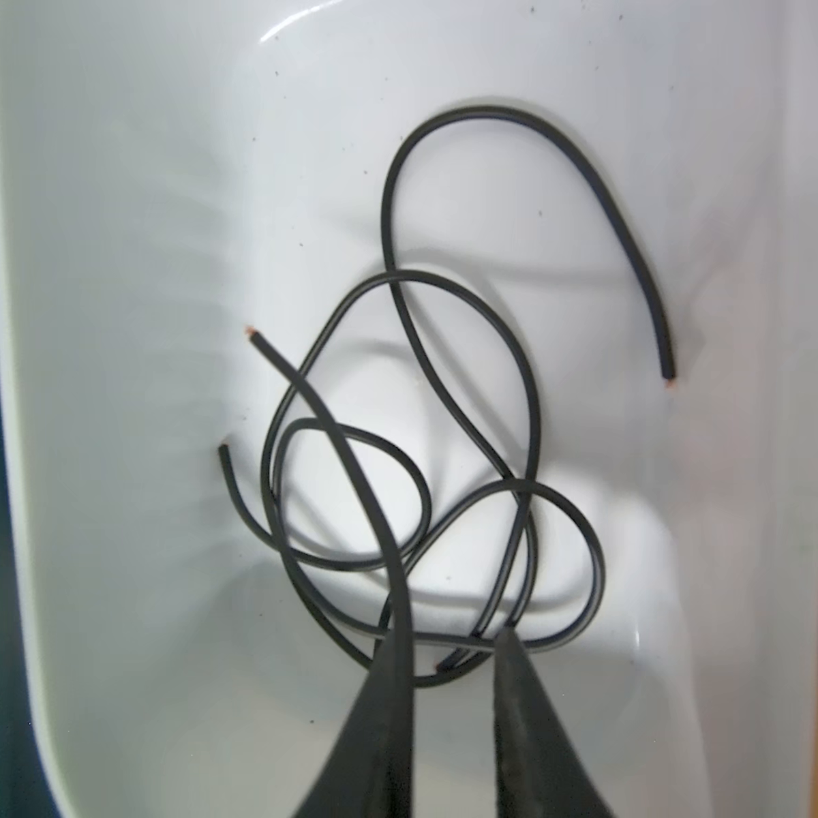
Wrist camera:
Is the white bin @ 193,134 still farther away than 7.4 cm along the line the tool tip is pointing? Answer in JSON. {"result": true}
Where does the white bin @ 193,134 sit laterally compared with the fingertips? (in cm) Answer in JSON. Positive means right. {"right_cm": -7.5}
